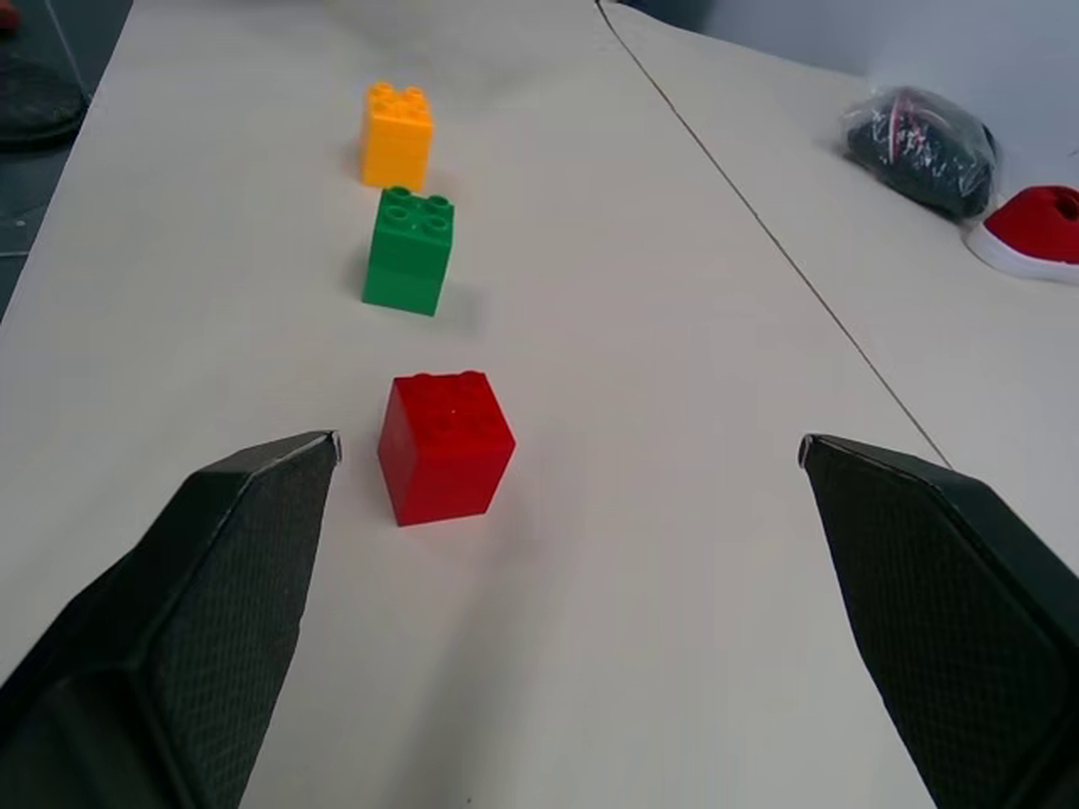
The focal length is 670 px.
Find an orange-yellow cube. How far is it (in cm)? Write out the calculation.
Position in the image: (398, 125)
Opposite edges: (363, 131), (430, 142)
Apparent span = √((430 − 363)² + (142 − 131)²) = 68 px
True span ≈ 3.1 cm
Depth = focal length × true span ÷ apparent span = 670 × 3.1 ÷ 68 = 30.5 cm
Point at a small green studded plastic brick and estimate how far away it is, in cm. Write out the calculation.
Position in the image: (413, 226)
Opposite edges: (398, 309), (420, 198)
Apparent span = √((420 − 398)² + (309 − 198)²) = 113 px
True span ≈ 4.5 cm
Depth = focal length × true span ÷ apparent span = 670 × 4.5 ÷ 113 = 26.7 cm
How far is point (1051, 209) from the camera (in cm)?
52.0
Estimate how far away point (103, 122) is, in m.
0.309
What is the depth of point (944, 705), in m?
0.068
